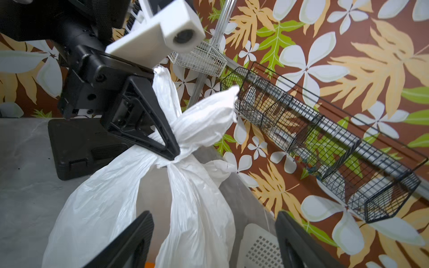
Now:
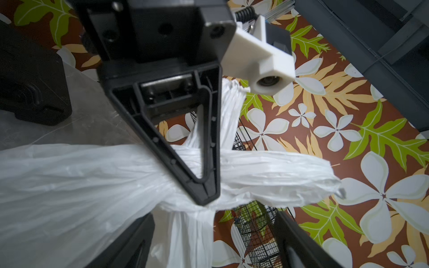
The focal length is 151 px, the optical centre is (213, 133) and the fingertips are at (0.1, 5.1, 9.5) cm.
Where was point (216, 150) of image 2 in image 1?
[163, 127]
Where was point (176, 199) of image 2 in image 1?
[159, 161]
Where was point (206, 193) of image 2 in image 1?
[171, 153]
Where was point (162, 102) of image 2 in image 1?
[128, 119]
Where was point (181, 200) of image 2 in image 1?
[162, 161]
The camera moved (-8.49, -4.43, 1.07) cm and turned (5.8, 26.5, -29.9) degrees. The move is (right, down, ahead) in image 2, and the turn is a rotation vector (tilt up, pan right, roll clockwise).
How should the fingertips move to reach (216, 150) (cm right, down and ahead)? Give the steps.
In image 1: (163, 127)
Lens distortion: small
Corrected for the turn = (163, 127) rotated by (-5.8, -26.5, 29.9) degrees = (78, 89)
Parallax in x = 78 - 216 = -138 px
Pixels from centre = 78 - 213 = -135 px
Depth = (focal length * move right - pixels from centre * move ahead) / parallax = (151 * (-8.49) - (-135) * 1.07) / (-138) = (-1281.99 - (-144.45)) / (-138) = -1137.54 / (-138) = 8.2 cm
Right of the camera = (x - centre x) * depth / focal length = (216 - 213) * 8.2 / 151 = 0.2 cm
Down from the camera = (y - centre y) * depth / focal length = (150 - 133) * 8.2 / 151 = 0.9 cm
From the fingertips = (right, down, depth) - fingertips = (0.2, 0.9, 8.2) - (0.1, 5.1, 9.5) = (0.1, -4.2, -1.3) cm
Between the fingers? no
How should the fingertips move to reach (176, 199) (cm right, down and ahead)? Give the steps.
In image 1: (159, 161)
Lens distortion: small
Corrected for the turn = (159, 161) rotated by (-5.8, -26.5, 29.9) degrees = (41, 124)
Parallax in x = 41 - 176 = -135 px
Pixels from centre = 41 - 213 = -172 px
Depth = (focal length * move right - pixels from centre * move ahead) / parallax = (151 * (-8.49) - (-172) * 1.07) / (-135) = (-1281.99 - (-184.04)) / (-135) = -1097.95 / (-135) = 8.1 cm
Right of the camera: about -2.0 cm
Down from the camera: about 3.4 cm
From the fingertips = (right, down, depth) - fingertips = (-2.0, 3.4, 8.1) - (0.1, 5.1, 9.5) = (-2.1, -1.7, -1.4) cm
Between the fingers? no
